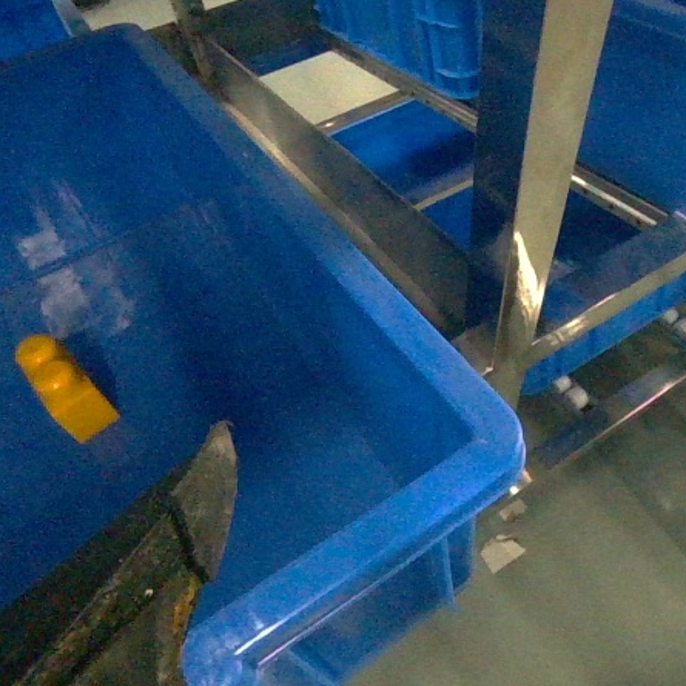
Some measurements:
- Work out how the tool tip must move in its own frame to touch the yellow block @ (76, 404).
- left by 0.242 meters; down by 0.182 meters; forward by 0.257 meters
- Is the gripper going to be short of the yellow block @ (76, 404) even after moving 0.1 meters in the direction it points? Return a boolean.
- true
